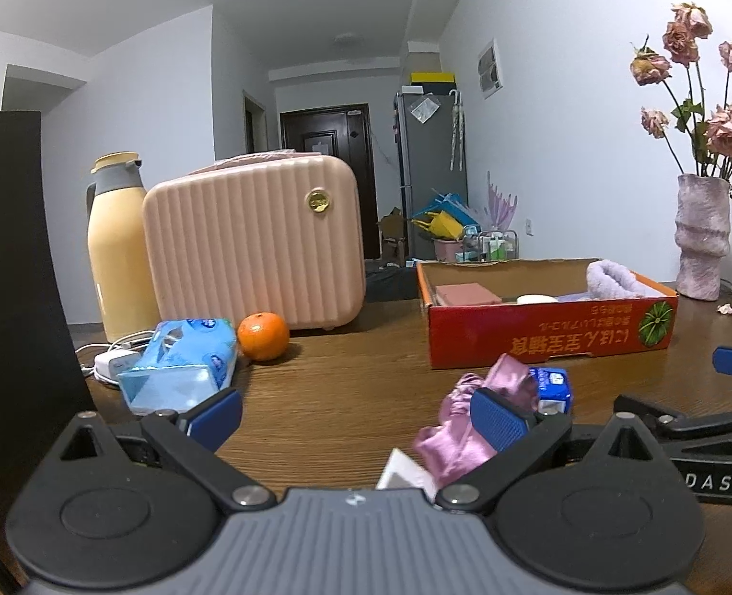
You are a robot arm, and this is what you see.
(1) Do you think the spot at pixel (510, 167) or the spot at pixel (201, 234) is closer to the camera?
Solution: The spot at pixel (201, 234).
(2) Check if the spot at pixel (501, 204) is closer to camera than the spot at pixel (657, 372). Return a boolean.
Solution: False
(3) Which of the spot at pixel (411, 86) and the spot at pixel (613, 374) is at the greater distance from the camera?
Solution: The spot at pixel (411, 86).
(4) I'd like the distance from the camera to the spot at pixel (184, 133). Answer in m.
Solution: Approximately 2.30 meters.
